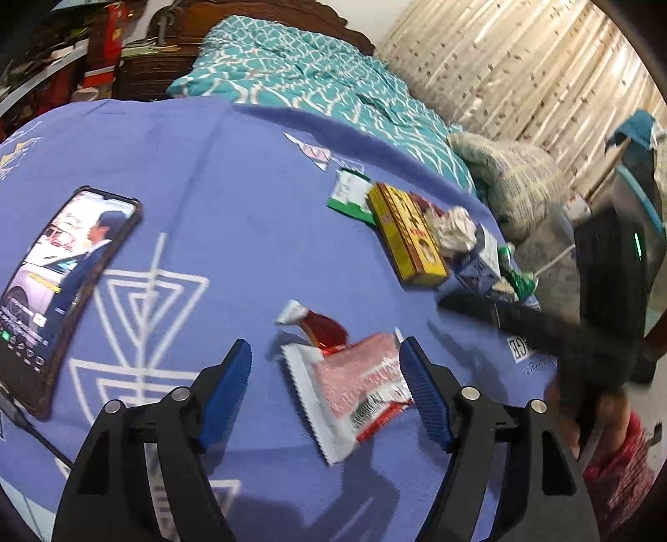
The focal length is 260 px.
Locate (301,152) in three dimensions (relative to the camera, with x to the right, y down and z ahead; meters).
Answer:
(-0.037, -0.182, 0.331)

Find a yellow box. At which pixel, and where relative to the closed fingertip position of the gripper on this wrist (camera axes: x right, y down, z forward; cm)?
(407, 234), offset (8.1, -8.1, 11.5)

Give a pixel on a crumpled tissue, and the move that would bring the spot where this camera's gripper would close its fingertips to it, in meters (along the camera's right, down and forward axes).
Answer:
(457, 229), offset (0.159, -0.097, 0.150)

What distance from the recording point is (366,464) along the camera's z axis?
125 millimetres

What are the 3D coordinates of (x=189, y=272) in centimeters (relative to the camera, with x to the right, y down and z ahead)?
(-9.0, -0.5, 15.1)

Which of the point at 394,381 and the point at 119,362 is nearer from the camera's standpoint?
the point at 119,362

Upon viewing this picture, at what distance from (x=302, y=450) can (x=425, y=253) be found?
0.677 feet

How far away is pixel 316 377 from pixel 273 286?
7.0 centimetres

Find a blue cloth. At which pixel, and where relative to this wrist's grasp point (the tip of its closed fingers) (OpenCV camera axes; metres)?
(234, 200), offset (-0.082, -0.105, 0.078)

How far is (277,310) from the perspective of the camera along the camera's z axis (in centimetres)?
16.5

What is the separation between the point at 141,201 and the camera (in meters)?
0.162

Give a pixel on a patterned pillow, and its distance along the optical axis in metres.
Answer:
(513, 179), 0.573 metres

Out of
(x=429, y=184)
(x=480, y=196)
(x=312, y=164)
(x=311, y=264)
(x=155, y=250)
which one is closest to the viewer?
(x=155, y=250)

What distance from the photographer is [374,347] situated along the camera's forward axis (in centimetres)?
16.3

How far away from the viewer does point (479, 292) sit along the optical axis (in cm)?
29.1

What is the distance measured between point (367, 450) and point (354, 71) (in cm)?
186.9

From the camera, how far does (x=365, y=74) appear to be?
130.4 centimetres

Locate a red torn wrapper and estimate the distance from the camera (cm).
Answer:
(325, 329), 15.5 cm

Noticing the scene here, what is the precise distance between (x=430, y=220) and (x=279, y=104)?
0.361 m

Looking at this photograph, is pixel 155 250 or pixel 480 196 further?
pixel 480 196

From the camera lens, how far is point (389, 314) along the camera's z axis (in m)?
0.208

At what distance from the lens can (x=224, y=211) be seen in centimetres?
19.5

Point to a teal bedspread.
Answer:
[317,79]
